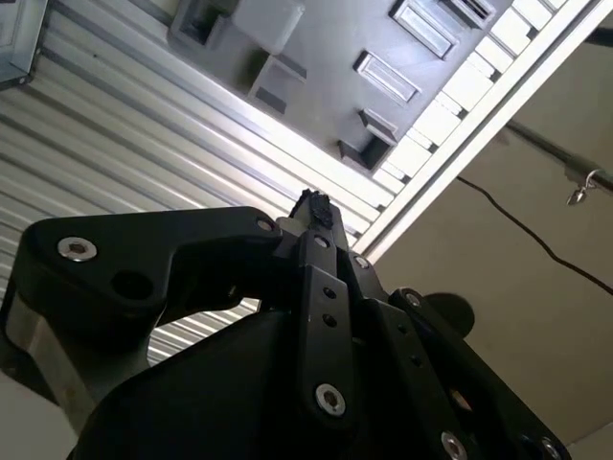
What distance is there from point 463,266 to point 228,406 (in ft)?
4.969

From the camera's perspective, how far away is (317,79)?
1.060 feet

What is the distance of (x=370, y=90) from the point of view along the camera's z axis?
0.327 metres

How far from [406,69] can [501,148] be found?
101.2 cm

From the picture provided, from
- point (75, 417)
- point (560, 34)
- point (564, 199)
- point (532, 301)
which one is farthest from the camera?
point (532, 301)

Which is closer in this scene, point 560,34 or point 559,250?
point 560,34

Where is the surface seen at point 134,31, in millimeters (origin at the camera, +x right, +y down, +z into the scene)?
(-140, -163, 308)

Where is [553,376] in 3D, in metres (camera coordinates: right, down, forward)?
(1.204, 0.714, 1.822)

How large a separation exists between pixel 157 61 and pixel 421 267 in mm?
1278

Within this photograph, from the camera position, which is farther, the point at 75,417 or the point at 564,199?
the point at 564,199

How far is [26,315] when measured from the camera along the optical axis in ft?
0.229

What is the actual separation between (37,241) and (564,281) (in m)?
1.805

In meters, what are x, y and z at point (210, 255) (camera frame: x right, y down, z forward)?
(-0.023, 0.006, 0.093)

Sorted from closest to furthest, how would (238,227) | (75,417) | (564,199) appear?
(75,417) < (238,227) < (564,199)

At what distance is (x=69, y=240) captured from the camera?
70 mm

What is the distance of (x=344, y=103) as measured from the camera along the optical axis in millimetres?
335

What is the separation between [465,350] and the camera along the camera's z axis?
100 millimetres

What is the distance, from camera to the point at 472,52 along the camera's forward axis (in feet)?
1.047

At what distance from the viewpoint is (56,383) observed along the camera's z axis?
67 millimetres

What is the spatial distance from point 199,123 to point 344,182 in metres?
0.151

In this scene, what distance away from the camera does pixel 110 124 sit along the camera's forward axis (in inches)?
13.70

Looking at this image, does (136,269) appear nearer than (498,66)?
Yes

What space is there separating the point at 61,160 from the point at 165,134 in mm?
108
